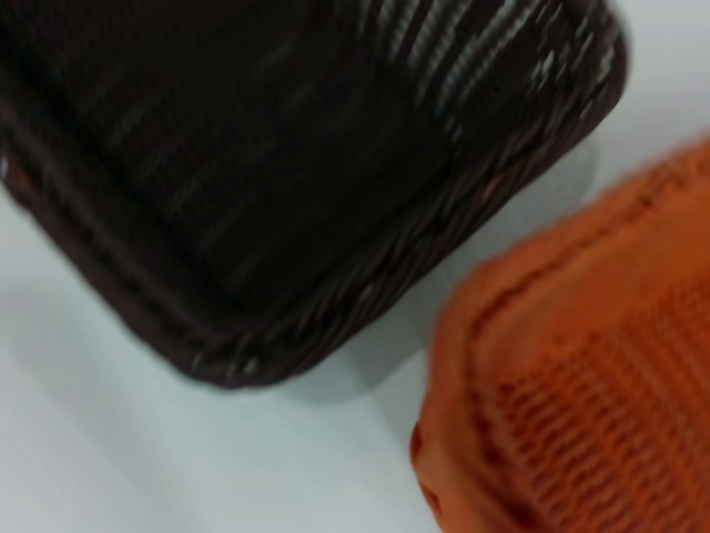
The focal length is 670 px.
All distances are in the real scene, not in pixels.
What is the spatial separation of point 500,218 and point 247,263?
0.404ft

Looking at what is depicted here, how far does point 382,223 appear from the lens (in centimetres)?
30.0

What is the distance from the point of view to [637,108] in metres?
0.355

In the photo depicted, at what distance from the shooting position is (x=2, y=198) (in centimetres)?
29.2

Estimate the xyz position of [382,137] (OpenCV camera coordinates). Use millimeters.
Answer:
(9, -61, 314)

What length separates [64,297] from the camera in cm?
28.3

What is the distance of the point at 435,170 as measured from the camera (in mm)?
311

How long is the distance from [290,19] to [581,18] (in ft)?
0.465

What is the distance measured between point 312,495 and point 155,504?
6.1 cm

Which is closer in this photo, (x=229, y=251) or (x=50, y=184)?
(x=50, y=184)

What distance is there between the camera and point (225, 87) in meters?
0.311

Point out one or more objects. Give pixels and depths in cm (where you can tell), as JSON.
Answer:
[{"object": "orange basket", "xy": [577, 389]}, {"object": "brown basket", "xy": [276, 166], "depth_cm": 30.3}]

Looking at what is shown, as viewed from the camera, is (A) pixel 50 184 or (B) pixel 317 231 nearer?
(A) pixel 50 184

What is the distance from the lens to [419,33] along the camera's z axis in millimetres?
310

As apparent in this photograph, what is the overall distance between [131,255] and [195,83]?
14.4 centimetres

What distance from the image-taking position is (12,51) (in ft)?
0.989

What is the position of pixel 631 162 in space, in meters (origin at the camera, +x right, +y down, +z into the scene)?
(0.137, -0.053, 0.344)
